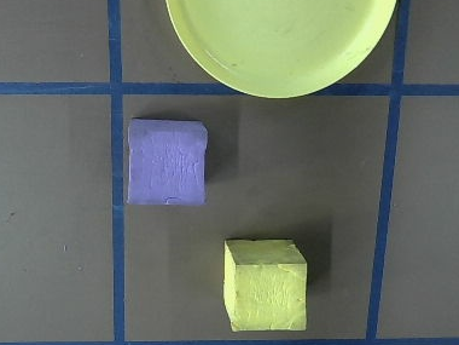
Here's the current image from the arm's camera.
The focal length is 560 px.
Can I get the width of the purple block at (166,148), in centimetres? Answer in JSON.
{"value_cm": 5.6}
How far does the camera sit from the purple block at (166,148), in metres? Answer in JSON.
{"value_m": 0.423}
